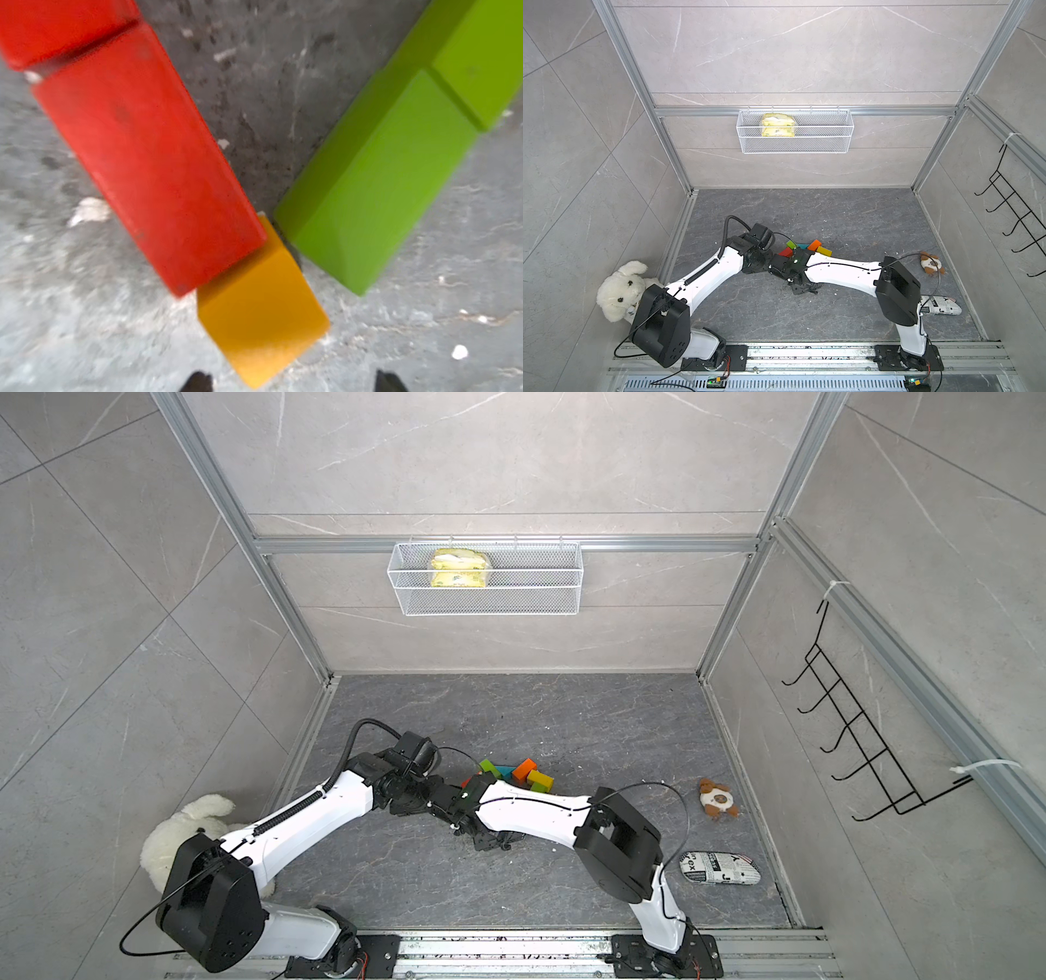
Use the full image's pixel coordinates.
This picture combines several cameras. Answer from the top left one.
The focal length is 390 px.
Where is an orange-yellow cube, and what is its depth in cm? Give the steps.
Pixel: (263, 307)
Edge pixels: (210, 338), (300, 271)
Size in the image = √((300 − 210)² + (338 − 271)²) = 112 px
True size ≈ 2.9 cm
Depth = focal length × true size ÷ size in the image = 390 × 2.9 ÷ 112 = 10.1 cm
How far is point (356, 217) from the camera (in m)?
0.111
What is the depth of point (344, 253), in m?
0.112
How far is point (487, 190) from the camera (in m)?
0.160
